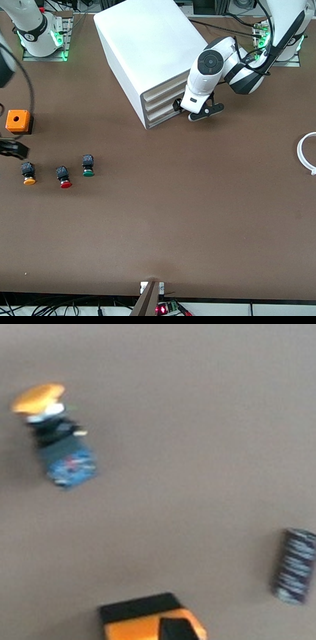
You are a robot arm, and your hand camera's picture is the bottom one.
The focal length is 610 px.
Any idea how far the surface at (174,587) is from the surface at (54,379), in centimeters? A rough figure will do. About 22 centimeters.
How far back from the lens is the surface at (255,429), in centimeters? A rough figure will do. Depth: 55 centimeters.
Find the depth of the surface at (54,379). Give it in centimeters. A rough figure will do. Roughly 48 centimeters.
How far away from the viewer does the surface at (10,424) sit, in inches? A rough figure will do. Looks like 19 inches.
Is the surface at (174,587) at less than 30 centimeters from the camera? no
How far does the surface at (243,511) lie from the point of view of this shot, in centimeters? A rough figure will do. 57 centimeters, roughly.
